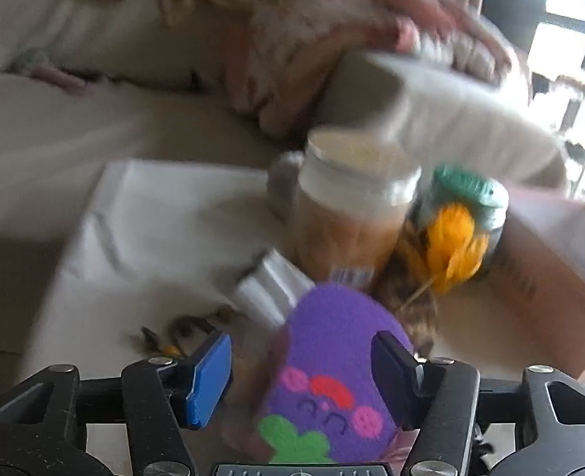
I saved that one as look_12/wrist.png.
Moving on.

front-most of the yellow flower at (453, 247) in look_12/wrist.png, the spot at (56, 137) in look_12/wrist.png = yellow flower at (453, 247) in look_12/wrist.png
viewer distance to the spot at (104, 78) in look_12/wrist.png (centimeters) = 87.0
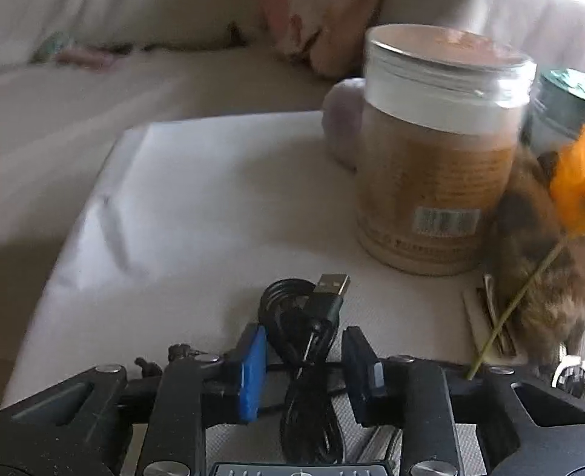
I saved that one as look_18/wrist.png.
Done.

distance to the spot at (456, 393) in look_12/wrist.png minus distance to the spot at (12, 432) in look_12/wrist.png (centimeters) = 2.1
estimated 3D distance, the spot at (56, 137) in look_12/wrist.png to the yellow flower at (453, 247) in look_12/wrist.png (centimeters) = 55.9
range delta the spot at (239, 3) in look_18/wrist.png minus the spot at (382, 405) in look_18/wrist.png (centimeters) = 71.4
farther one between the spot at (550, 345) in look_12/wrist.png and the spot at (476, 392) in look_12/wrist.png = spot at (550, 345) in look_12/wrist.png
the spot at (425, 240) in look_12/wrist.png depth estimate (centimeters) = 32.4
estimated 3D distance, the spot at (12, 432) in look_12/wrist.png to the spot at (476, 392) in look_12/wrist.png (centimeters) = 9.0
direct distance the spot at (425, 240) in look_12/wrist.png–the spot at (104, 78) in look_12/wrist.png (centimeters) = 81.6
